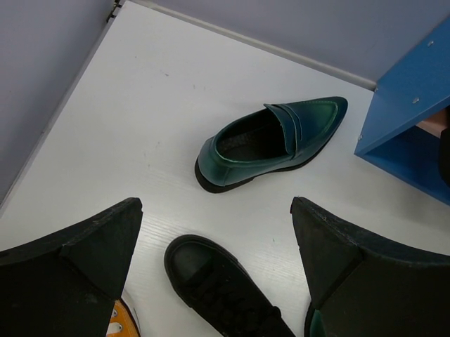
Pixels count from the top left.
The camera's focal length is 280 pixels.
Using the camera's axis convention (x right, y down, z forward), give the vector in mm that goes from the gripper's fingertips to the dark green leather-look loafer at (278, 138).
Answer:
[86, -69, 278]
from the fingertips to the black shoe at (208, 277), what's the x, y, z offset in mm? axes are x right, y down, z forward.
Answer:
[-18, 119, 202]
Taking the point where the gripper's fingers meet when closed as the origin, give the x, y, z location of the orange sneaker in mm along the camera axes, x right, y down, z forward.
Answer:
[-117, 164, 176]
